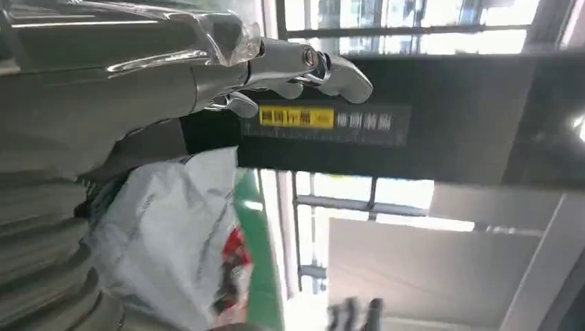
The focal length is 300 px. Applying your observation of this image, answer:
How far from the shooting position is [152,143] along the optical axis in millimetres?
374
